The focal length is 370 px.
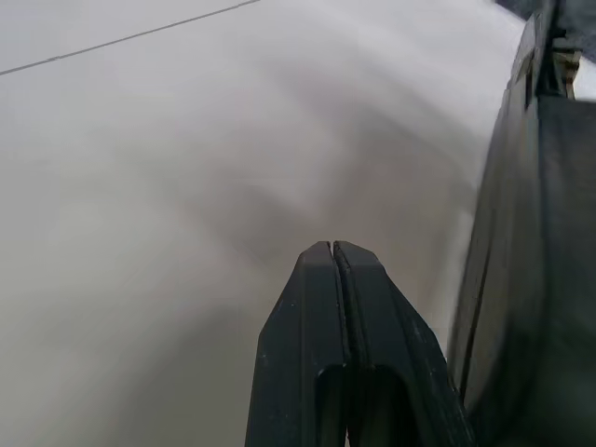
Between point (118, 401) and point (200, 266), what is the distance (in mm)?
45

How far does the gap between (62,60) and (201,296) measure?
0.417ft

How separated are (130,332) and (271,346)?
0.061 m

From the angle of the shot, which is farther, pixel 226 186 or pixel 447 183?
pixel 447 183

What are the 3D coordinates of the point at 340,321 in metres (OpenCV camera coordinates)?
(0.007, 0.017, 0.065)

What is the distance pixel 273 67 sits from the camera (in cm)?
21.2

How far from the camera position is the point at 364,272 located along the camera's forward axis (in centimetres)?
7.4

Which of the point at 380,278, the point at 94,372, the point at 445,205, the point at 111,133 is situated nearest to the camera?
the point at 380,278

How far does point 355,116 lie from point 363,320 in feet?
0.552

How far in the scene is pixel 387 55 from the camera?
0.278 meters

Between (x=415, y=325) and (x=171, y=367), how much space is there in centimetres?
7.1

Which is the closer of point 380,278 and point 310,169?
point 380,278

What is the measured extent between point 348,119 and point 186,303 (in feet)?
0.461

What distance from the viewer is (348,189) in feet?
0.567

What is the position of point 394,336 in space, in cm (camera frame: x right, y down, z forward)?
(1.6, 1.9, 6.2)

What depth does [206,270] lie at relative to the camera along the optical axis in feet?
0.401

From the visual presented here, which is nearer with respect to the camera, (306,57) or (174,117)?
(174,117)

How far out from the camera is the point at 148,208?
0.130m

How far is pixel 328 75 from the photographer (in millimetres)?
229

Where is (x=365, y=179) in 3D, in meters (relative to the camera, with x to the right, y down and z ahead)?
(0.033, -0.022, 0.181)

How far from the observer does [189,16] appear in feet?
0.708

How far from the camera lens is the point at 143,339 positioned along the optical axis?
104mm

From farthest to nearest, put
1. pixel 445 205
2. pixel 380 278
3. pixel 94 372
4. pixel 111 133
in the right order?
pixel 445 205 → pixel 111 133 → pixel 94 372 → pixel 380 278
